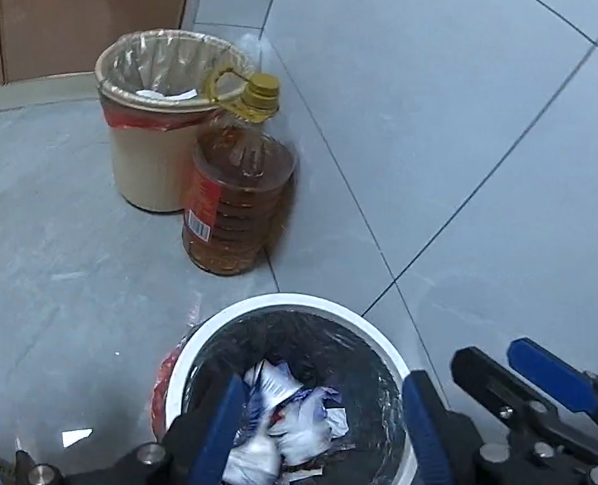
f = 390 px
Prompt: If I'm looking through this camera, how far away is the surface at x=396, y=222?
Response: Close to 15.4 in.

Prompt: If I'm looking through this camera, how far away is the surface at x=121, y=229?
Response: Close to 26.9 in.

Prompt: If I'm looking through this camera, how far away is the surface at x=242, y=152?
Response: Close to 22.0 in.

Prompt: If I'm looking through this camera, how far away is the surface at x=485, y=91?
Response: Close to 10.5 in.

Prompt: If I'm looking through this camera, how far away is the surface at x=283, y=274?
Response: Close to 27.0 in.

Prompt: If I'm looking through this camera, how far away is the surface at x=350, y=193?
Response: Close to 18.5 in.

